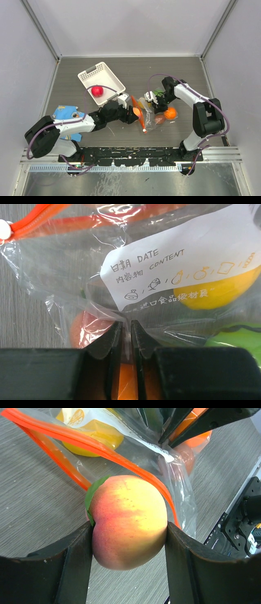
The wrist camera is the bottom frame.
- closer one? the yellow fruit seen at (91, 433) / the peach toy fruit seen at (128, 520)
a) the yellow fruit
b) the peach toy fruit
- b) the peach toy fruit
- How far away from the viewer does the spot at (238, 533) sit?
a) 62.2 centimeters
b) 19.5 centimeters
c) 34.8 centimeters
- c) 34.8 centimeters
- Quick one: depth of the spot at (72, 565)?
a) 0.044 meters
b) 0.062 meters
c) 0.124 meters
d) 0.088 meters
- d) 0.088 meters
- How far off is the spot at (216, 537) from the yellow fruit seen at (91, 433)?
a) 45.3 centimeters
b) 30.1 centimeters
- b) 30.1 centimeters
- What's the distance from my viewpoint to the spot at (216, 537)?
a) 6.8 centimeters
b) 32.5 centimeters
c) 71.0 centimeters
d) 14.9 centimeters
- b) 32.5 centimeters
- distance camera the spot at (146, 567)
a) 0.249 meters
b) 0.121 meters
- a) 0.249 meters
